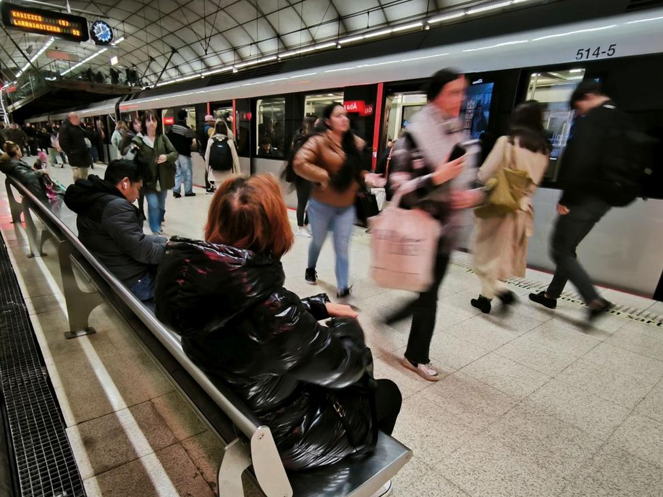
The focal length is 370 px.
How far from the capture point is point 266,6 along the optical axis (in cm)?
1533

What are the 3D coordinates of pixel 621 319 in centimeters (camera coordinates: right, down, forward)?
(246, 60, 319)

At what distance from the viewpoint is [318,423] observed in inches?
44.0

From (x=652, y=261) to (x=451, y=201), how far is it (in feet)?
8.67

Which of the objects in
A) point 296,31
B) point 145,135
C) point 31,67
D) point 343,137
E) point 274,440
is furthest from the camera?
point 31,67

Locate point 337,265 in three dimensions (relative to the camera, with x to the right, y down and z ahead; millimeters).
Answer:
(53, 143, 3217)

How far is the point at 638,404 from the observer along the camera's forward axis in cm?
219

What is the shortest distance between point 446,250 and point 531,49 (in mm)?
2705

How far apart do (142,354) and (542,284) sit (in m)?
3.72

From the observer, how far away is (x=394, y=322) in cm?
252

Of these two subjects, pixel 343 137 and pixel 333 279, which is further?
pixel 333 279

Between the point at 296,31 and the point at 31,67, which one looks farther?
the point at 31,67

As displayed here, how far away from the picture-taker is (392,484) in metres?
1.58

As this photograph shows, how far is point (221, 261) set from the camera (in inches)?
35.9

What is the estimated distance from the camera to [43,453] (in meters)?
1.56

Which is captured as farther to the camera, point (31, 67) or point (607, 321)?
point (31, 67)

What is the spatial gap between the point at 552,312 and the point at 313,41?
15918 millimetres

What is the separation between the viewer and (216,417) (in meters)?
1.05

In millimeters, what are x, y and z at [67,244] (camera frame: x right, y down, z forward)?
(-1711, -25, 2396)

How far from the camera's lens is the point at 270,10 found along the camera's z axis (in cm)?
1552

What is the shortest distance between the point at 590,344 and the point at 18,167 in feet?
20.6

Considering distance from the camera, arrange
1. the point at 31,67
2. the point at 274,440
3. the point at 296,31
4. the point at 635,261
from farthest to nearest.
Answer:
1. the point at 31,67
2. the point at 296,31
3. the point at 635,261
4. the point at 274,440

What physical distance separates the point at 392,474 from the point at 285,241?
2.62 ft
